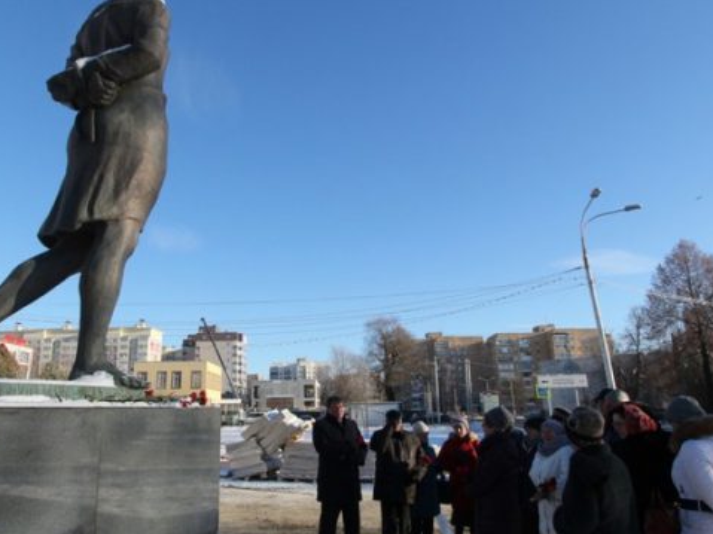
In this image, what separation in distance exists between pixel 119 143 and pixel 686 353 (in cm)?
4312

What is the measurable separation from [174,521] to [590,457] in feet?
7.69

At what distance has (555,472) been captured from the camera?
460cm

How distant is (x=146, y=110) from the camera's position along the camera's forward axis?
3.44 metres

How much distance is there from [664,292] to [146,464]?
42544 mm

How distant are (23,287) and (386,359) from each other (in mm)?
59277

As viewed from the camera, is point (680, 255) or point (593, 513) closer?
point (593, 513)

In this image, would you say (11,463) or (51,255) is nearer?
(11,463)

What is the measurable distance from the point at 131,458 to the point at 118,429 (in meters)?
0.16

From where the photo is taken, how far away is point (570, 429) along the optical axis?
139 inches

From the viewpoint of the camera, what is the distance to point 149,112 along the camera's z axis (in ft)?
11.3

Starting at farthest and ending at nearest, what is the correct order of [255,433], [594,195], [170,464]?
1. [594,195]
2. [255,433]
3. [170,464]

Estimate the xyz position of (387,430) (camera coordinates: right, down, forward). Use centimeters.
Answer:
(37, 203, 700)

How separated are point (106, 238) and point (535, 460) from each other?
3.98 metres

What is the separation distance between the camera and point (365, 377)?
77574 millimetres

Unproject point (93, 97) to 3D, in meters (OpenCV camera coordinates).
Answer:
(-1.56, -1.00, 3.28)

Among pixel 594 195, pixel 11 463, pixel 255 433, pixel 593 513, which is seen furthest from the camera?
pixel 594 195

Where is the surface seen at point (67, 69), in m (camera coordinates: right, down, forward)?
(-1.72, -1.18, 3.30)

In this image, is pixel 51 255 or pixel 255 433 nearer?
pixel 51 255

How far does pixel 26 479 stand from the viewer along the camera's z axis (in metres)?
2.24

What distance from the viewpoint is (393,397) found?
59.8 metres

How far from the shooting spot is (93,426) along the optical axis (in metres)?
2.49

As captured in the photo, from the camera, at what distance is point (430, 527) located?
716 centimetres
